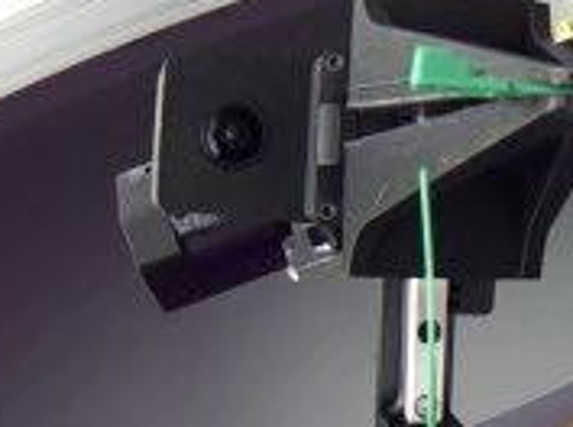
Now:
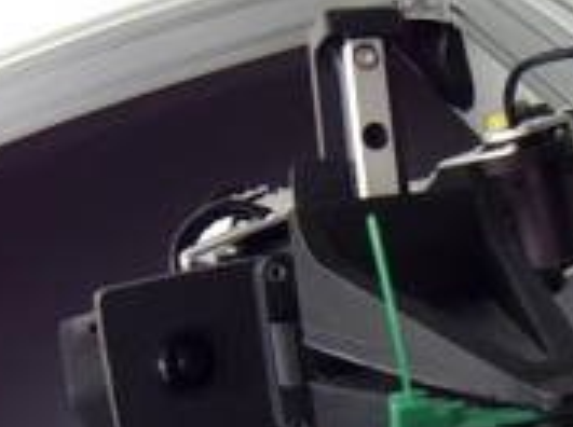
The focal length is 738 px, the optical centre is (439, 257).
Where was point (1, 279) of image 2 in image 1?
[49, 218]
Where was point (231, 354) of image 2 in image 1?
moved
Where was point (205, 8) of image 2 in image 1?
out of view
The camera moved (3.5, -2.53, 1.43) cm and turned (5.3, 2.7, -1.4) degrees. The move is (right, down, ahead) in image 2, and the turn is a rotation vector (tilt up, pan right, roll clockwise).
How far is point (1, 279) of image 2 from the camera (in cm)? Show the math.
In image 1: (49, 218)
Lens distortion: too large to triangulate
Depth by eye: about 160.6 cm
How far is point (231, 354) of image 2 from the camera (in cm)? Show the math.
In image 1: it moved, so can't triangulate
Depth by eye: about 18.3 cm
